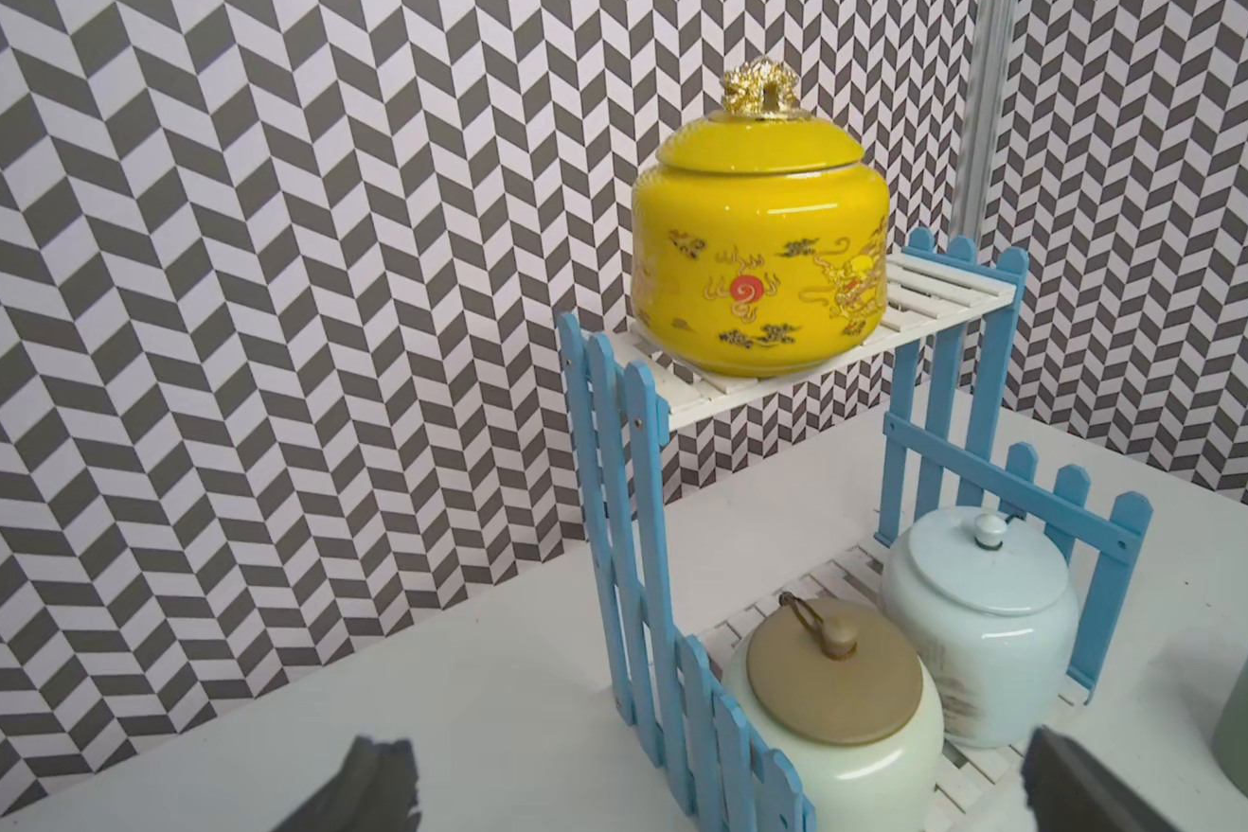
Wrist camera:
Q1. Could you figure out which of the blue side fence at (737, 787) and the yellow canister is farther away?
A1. The blue side fence

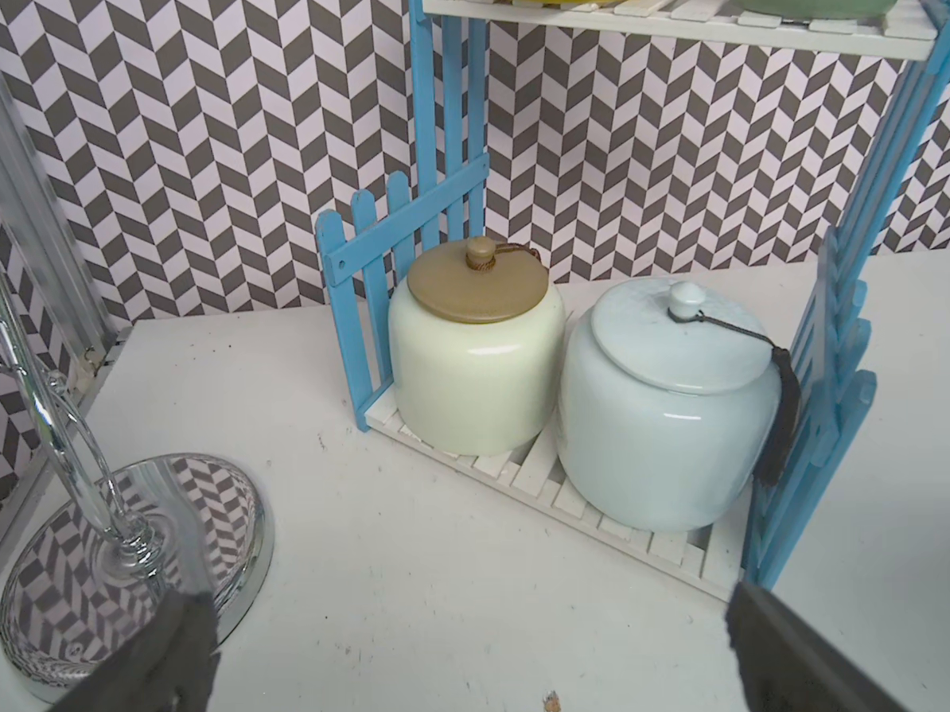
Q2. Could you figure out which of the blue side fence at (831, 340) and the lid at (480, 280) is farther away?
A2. The lid

